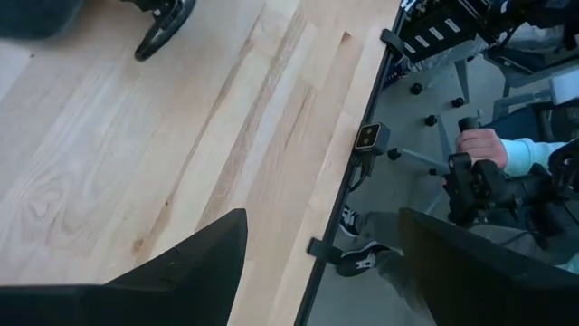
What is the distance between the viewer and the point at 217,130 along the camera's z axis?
1.323 ft

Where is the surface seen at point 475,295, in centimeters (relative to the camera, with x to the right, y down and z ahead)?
(4.2, 3.0, 6.6)

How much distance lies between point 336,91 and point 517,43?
136.2 cm

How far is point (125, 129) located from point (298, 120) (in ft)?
0.786

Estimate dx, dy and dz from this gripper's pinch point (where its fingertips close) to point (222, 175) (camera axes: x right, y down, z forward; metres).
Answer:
(-0.106, -0.006, 0.292)

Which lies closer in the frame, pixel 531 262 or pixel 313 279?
pixel 531 262

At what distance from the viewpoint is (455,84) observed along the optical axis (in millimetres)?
2002

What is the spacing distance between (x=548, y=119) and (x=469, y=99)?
2.311 feet

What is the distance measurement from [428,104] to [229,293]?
6.665 ft

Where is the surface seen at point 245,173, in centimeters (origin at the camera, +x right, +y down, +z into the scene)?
(-6.6, 1.1, 41.7)

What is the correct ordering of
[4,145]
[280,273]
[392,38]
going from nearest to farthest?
[4,145], [280,273], [392,38]

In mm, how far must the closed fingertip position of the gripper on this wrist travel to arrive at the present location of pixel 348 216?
1447

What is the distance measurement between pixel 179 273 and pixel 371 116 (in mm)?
505

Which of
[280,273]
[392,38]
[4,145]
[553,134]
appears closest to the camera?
[4,145]

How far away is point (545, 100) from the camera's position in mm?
1275

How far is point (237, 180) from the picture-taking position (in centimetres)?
41.1

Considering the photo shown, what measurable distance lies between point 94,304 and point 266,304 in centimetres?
41.7

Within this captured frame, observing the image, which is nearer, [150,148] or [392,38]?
[150,148]

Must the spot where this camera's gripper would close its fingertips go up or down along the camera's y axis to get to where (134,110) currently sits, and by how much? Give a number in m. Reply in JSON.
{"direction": "up", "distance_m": 0.087}

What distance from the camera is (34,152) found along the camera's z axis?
30.9 centimetres

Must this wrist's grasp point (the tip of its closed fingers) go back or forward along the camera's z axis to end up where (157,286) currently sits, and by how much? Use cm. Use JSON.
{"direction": "back", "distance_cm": 5.3}

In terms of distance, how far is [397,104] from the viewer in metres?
1.737

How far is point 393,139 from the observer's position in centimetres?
168.7

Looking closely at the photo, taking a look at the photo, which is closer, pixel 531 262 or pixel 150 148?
pixel 531 262

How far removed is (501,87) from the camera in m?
2.166

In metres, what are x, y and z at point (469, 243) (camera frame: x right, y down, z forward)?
(0.045, 0.020, 0.074)

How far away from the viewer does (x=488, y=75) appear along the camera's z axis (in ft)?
6.901
